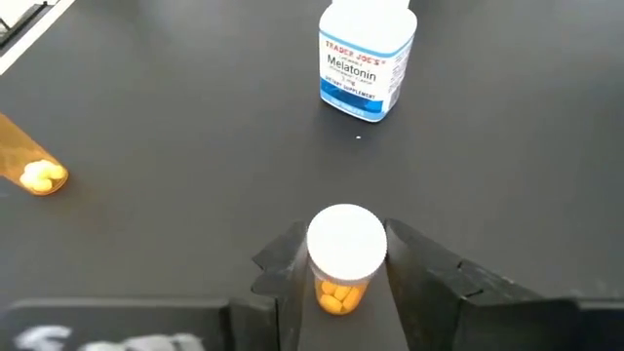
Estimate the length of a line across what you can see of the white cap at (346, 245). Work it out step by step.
Physical size ≈ 2.6 cm
Endpoints: (346, 204), (346, 283)
Size in the image = 283 - 204 = 79 px
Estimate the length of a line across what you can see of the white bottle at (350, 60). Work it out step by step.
Physical size ≈ 5.1 cm
Endpoints: (320, 60), (407, 60)
Size in the image = 407 - 320 = 87 px
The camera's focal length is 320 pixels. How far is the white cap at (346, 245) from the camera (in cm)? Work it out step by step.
Distance from the camera = focal length · physical size / size in the image = 320 · 2.6 / 79 = 10.5 cm
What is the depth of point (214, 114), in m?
0.220
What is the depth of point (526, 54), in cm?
24.5
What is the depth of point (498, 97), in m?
0.221
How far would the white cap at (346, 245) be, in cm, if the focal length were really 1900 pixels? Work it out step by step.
Distance from the camera = focal length · physical size / size in the image = 1900 · 2.6 / 79 = 62.5 cm
